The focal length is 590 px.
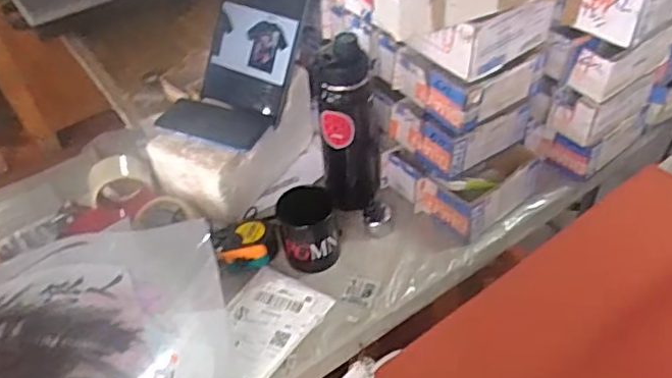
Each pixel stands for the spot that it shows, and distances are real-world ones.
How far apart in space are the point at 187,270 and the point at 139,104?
64.7 centimetres

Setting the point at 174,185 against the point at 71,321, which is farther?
the point at 174,185

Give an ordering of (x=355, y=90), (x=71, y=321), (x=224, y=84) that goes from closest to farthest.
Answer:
(x=71, y=321)
(x=355, y=90)
(x=224, y=84)

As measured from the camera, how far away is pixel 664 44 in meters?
0.838

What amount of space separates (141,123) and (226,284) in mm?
500

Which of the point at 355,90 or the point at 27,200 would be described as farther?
the point at 27,200

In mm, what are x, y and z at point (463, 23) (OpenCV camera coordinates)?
(152, -197, 695)

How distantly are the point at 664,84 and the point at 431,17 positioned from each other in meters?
0.517

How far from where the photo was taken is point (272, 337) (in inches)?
30.40

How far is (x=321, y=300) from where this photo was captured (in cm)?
81.1

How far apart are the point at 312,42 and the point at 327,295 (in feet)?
1.550

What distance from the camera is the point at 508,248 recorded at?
90.3 cm

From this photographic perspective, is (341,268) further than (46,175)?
No

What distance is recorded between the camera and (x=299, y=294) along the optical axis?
82.0 cm

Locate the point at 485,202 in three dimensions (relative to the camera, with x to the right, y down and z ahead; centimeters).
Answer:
(21.5, 1.9, 83.9)

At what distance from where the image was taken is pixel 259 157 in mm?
935

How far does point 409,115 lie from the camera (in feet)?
2.840

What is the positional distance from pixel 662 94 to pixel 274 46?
2.104 feet

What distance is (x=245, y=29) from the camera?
965mm

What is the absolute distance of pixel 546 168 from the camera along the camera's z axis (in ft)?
3.167

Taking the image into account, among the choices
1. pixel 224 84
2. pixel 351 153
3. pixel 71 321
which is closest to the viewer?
pixel 71 321

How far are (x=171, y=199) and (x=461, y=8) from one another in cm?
52.4

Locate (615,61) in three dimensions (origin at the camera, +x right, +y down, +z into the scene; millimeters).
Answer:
(375, -171, 781)
